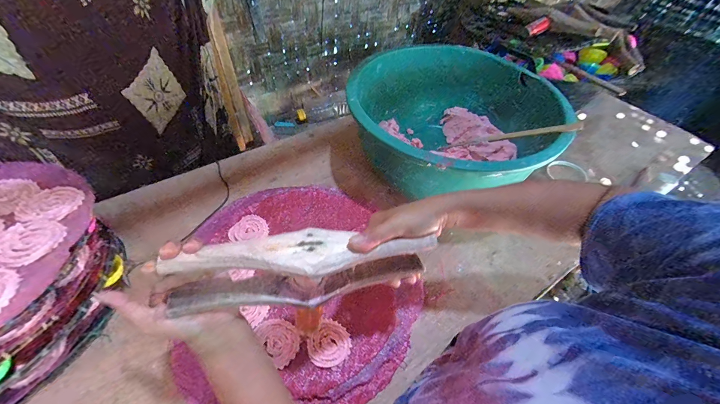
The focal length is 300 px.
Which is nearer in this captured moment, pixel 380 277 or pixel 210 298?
pixel 210 298

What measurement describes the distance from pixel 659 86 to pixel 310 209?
107.4cm

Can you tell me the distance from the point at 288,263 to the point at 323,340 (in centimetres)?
22.6

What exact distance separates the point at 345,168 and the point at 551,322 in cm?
54.8

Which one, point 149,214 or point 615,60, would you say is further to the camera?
point 615,60

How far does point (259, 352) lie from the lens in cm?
34.5

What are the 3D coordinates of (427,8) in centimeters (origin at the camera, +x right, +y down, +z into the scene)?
(22.0, -62.6, 98.1)

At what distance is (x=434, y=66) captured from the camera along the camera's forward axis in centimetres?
79.6

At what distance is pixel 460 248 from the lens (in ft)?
2.02

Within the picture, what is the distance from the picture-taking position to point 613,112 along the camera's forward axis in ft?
3.10

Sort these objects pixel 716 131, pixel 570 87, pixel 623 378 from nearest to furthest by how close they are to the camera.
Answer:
1. pixel 623 378
2. pixel 570 87
3. pixel 716 131

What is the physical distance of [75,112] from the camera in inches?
21.45

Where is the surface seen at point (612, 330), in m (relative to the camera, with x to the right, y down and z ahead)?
(0.197, 0.100, 0.237)

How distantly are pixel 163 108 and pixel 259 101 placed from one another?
0.30 metres

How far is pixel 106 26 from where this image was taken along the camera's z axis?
49.9 cm

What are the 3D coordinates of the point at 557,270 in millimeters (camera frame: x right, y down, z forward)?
(381, 132, 584)

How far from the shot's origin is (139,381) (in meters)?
0.44

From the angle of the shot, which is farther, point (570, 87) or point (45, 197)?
point (570, 87)

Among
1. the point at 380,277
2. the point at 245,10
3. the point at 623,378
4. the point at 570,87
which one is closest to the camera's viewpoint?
the point at 623,378

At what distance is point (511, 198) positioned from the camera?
0.38 metres

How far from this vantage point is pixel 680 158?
81.5 cm

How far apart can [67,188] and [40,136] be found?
0.15 metres

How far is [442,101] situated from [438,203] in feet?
1.81
